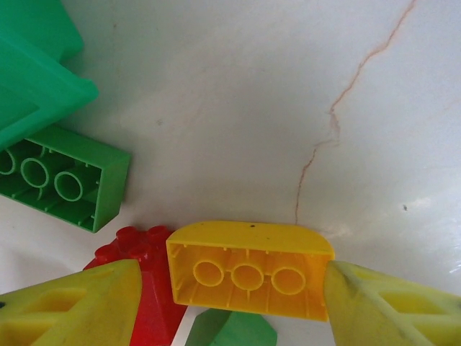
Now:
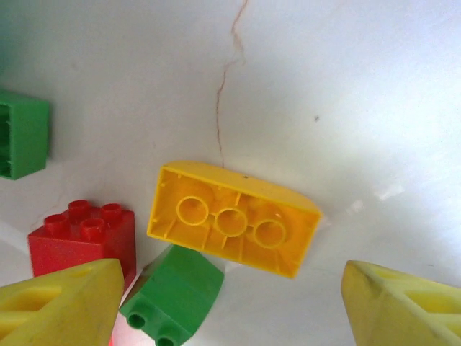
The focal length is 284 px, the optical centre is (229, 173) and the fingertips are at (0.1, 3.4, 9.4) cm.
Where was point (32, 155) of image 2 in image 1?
[110, 207]
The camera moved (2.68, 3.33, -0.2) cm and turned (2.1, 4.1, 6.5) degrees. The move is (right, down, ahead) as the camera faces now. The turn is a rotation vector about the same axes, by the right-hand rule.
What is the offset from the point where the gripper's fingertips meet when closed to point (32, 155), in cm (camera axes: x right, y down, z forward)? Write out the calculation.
Same point in image 1: (110, 207)
Lens distortion: small
Corrected for the turn = (110, 207) rotated by (-2.1, -4.1, -6.5) degrees = (90, 234)
Disparity in y = 234 - 155 = 79 px
Pixels from centre = 234 - 173 = 61 px
Depth = (focal length * move down - pixels from centre * move ahead) / disparity = (284 * 3.33 - 61 * (-0.2)) / 79 = (945.72 - (-12.2)) / 79 = 957.92 / 79 = 12.1 cm
Right of the camera = (x - centre x) * depth / focal length = (32 - 229) * 12.1 / 284 = -8.4 cm
Down from the camera = (y - centre y) * depth / focal length = (155 - 173) * 12.1 / 284 = -0.8 cm
Offset = (right, down, depth) - fingertips = (-8.4, -0.8, 12.1) - (0.1, 3.4, 9.4) = (-8.5, -4.2, 2.7) cm
Would closing now pinch that exact spot? no
